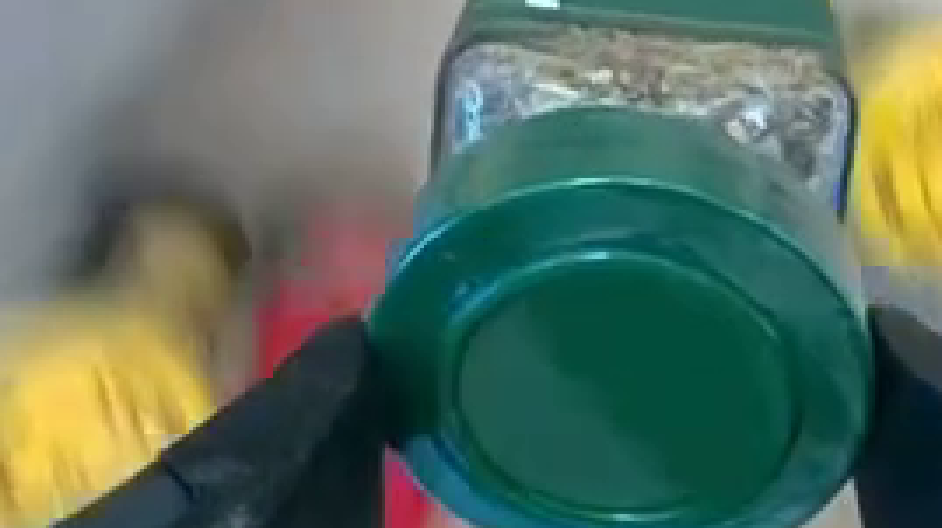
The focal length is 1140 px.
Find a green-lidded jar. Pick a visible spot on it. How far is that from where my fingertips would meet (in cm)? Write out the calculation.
Where the fingertips would meet: at (611, 375), depth ≈ 11.0 cm
Green-lidded jar: at (618, 312), depth ≈ 9.0 cm
Forward = object depth - fingertip depth = 9.0 - 11.0 = -2.0 cm
Right of the fingertips ≈ -0.1 cm
Down from the fingertips ≈ -0.8 cm
Total distance = sqrt(forward^2 + right^2 + down^2) = sqrt((-2.0)^2 + (-0.1)^2 + (-0.8)^2) = 2.2 cm
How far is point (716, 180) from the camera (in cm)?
9.0
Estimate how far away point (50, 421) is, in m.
0.213
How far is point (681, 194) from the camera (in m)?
0.087
